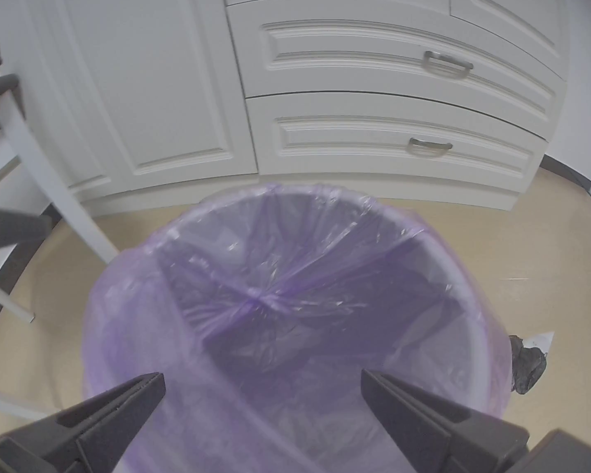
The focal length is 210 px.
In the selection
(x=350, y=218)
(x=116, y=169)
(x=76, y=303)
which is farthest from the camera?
(x=116, y=169)

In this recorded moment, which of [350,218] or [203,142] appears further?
[203,142]

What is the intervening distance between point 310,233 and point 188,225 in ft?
0.330

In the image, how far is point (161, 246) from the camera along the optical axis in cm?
13.9

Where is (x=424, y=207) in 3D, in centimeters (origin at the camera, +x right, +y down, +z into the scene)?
(34.8, -8.6, 54.9)

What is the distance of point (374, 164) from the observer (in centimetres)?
49.6

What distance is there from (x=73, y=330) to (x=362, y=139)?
2.588 ft

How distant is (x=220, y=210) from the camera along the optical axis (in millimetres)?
174

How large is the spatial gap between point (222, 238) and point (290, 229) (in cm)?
5.9

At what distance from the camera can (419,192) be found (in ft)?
1.797

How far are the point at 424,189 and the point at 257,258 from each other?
0.536 metres

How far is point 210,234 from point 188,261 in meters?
0.031

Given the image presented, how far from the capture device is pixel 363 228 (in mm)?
166

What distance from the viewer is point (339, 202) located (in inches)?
6.68

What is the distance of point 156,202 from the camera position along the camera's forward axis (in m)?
0.577

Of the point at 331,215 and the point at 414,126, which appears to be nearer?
the point at 331,215

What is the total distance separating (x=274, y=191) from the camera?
0.580ft

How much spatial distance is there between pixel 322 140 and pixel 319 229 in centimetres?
35.1

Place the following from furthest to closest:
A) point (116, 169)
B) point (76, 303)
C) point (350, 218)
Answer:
point (116, 169) → point (76, 303) → point (350, 218)

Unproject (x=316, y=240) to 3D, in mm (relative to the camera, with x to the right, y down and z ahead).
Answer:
(18, 3, 180)

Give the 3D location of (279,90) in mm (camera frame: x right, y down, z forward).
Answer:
(-22, -288, 383)

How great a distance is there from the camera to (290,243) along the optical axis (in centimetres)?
18.5

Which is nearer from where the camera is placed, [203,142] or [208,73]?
[208,73]
